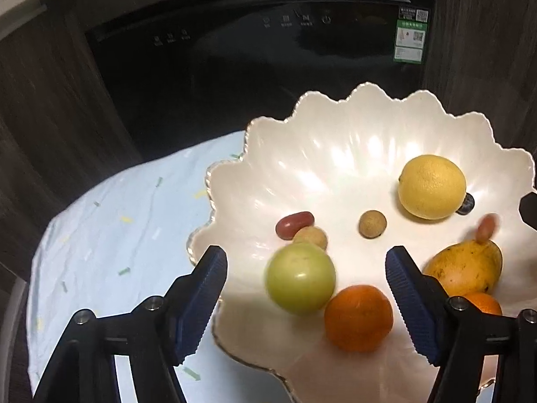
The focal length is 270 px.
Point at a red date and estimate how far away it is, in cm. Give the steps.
Location: (290, 225)
Endpoints: (277, 235), (310, 212)
Size in the image = sqrt((310 - 277)^2 + (235 - 212)^2) = 40 px
Physical size ≈ 3.3 cm
Depth = focal length * physical size / size in the image = 270 * 3.3 / 40 = 22.3 cm
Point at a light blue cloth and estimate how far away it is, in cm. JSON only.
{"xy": [115, 250], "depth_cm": 22.5}
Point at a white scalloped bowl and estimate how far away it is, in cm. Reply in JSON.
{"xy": [332, 161], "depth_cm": 26.2}
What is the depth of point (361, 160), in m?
0.266
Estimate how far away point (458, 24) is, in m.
0.295
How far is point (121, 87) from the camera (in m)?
0.425
